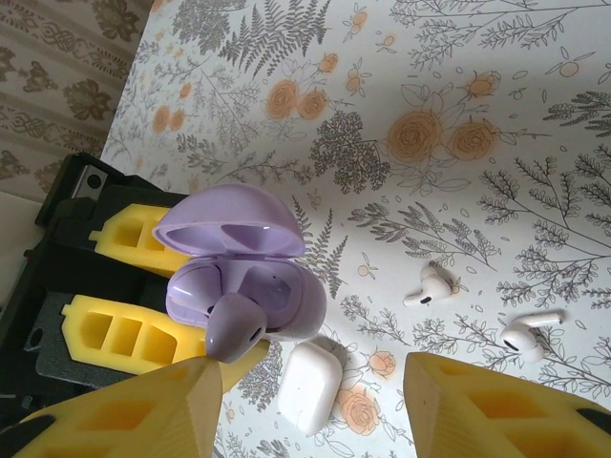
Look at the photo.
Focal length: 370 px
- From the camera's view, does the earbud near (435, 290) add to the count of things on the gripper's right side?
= yes
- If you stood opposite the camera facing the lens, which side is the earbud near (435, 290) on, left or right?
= left
